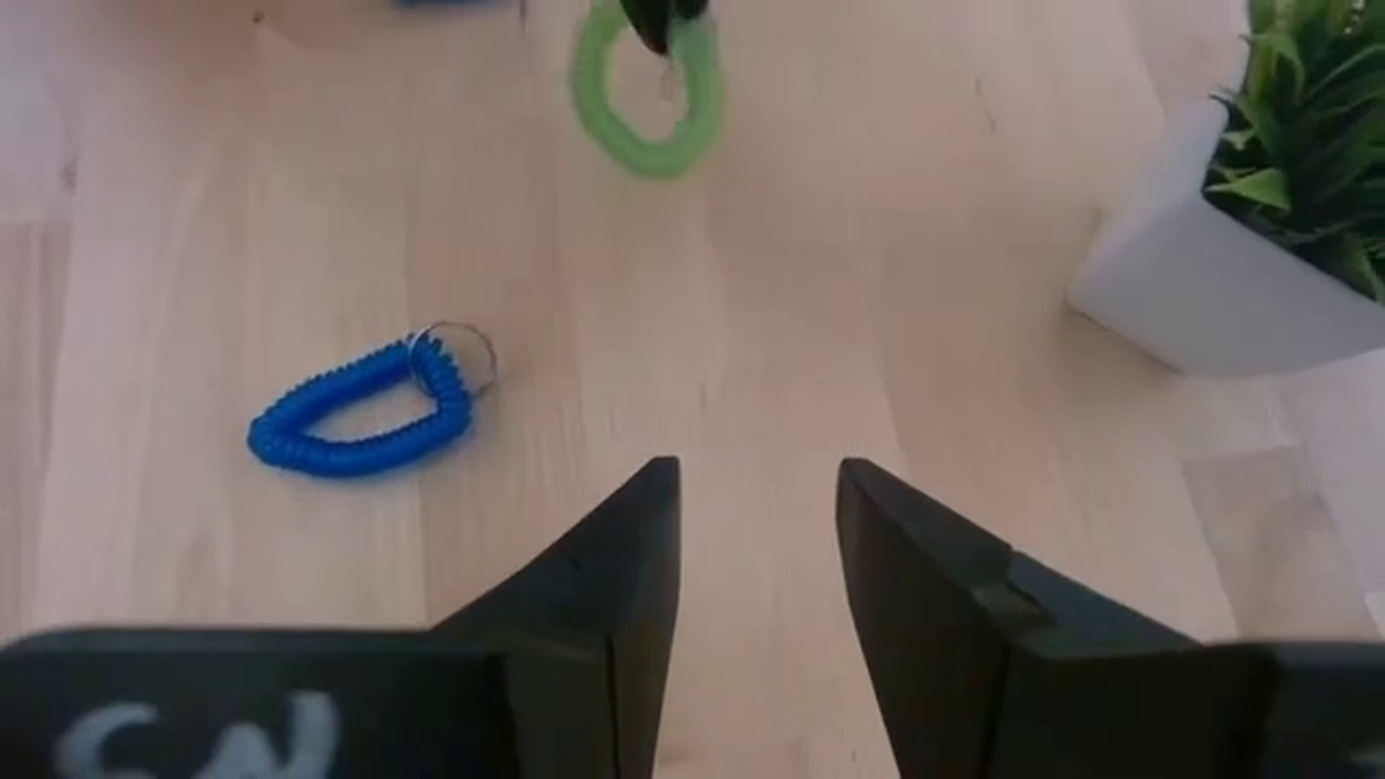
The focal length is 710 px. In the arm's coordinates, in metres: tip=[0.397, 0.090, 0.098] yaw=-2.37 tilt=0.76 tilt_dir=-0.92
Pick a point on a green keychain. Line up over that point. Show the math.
Green keychain: pixel (656, 159)
Spot straight below the gripper: (691, 586)
Error right in the image ~ -0.014 m
Error up in the image ~ 0.123 m
Image right, in the arm's axes = (cos(yaw), sin(yaw)) = (cos(-2.37), sin(-2.37)) = (-0.717, -0.697)
Image up, in the arm's axes = (-sin(yaw), cos(yaw)) = (0.697, -0.717)
Move = error right * image right + error up * image up = -0.014 * (-0.717, -0.697) + 0.123 * (0.697, -0.717) = (0.096, -0.078) m
Goal = tip + move = (0.397, 0.090) + (0.096, -0.078) = (0.493, 0.012) m
Length of the move = sqrt(0.096**2 + (-0.078)**2) = 0.124 m
Lined up already (within 0.02 m)? 0.124 >= 0.02, so no
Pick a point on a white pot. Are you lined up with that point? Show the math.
White pot: pixel (1191, 284)
Spot straight below the gripper: (691, 586)
Error right in the image ~ 0.134 m
Error up in the image ~ 0.078 m
Image right, in the arm's axes = (cos(yaw), sin(yaw)) = (cos(-2.37), sin(-2.37)) = (-0.717, -0.697)
Image up, in the arm's axes = (-sin(yaw), cos(yaw)) = (0.697, -0.717)
Move = error right * image right + error up * image up = 0.134 * (-0.717, -0.697) + 0.078 * (0.697, -0.717) = (-0.042, -0.149) m
Goal = tip + move = (0.397, 0.090) + (-0.042, -0.149) = (0.355, -0.059) m
Length of the move = sqrt((-0.042)**2 + (-0.149)**2) = 0.155 m
Lined up (within 0.02 m)? 0.155 >= 0.02, so no
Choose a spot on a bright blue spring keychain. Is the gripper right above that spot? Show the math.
Bright blue spring keychain: pixel (295, 451)
Spot straight below the gripper: (691, 586)
Error right in the image ~ -0.106 m
Error up in the image ~ 0.030 m
Image right, in the arm's axes = (cos(yaw), sin(yaw)) = (cos(-2.37), sin(-2.37)) = (-0.717, -0.697)
Image up, in the arm's axes = (-sin(yaw), cos(yaw)) = (0.697, -0.717)
Move = error right * image right + error up * image up = -0.106 * (-0.717, -0.697) + 0.030 * (0.697, -0.717) = (0.097, 0.052) m
Goal = tip + move = (0.397, 0.090) + (0.097, 0.052) = (0.494, 0.142) m
Length of the move = sqrt(0.097**2 + 0.052**2) = 0.110 m
Lined up (within 0.02 m)? 0.110 >= 0.02, so no
